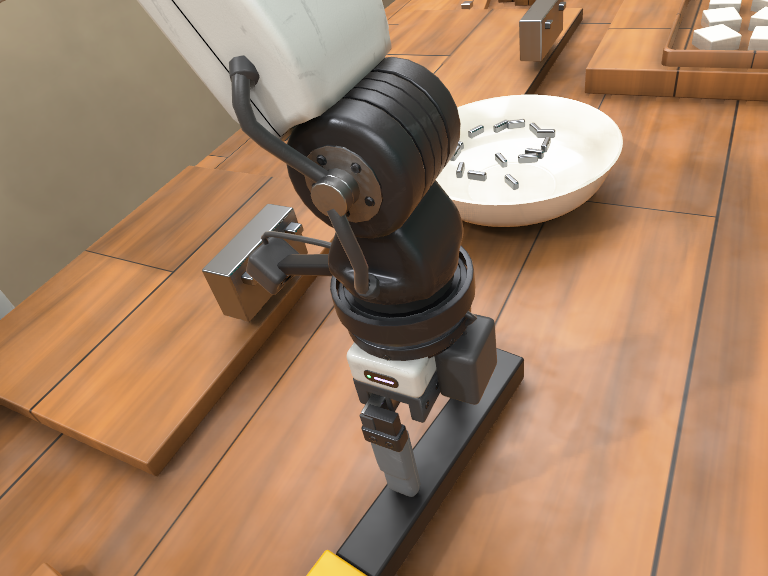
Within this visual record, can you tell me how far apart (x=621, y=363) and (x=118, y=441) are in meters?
0.36

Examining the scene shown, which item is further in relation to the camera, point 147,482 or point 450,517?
point 147,482

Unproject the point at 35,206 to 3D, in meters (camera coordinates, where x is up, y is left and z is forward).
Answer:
(0.200, 0.855, 1.457)

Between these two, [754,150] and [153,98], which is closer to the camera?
[754,150]

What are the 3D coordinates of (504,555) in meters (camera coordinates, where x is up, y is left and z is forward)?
(-0.153, -0.069, 0.339)

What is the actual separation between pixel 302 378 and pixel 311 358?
2.1 centimetres

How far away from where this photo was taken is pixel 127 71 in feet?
5.28

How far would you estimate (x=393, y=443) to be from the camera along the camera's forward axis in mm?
300

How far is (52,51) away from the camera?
55.98 inches

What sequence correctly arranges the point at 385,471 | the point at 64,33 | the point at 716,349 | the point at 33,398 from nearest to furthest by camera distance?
the point at 385,471 < the point at 716,349 < the point at 33,398 < the point at 64,33

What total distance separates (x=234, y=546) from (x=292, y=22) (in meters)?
0.31

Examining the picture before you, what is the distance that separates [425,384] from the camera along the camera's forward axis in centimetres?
28.8

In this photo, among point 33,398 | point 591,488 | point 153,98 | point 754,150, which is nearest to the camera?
point 591,488

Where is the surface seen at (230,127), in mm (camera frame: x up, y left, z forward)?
(538, 515, 1992)

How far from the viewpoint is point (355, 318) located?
0.880ft

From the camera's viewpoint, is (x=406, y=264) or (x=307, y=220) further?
(x=307, y=220)

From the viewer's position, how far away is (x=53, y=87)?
4.726 ft

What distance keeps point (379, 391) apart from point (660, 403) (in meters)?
0.21

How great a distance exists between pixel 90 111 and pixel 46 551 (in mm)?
1414

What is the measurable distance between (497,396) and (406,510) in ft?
0.32

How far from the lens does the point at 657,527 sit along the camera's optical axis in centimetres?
33.5

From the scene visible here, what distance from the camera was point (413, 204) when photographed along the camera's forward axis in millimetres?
222

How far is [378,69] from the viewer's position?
231 millimetres
